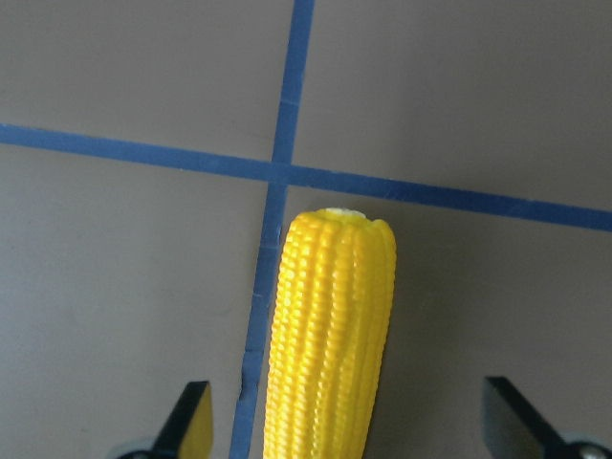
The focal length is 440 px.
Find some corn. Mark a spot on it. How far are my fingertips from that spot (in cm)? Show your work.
Where the fingertips would meet: pixel (342, 389), depth ≈ 16.0 cm
Corn: pixel (337, 273), depth ≈ 18.1 cm
Forward = object depth − fingertip depth = 18.1 − 16.0 = 2.1 cm
Right of the fingertips ≈ -0.1 cm
Down from the fingertips ≈ -4.0 cm
Distance = √(forward² + right² + down²) = √(2.1² + (-0.1)² + (-4.0)²) = 4.5 cm
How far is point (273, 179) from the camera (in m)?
0.220
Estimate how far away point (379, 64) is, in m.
0.213
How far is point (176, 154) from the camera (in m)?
0.221
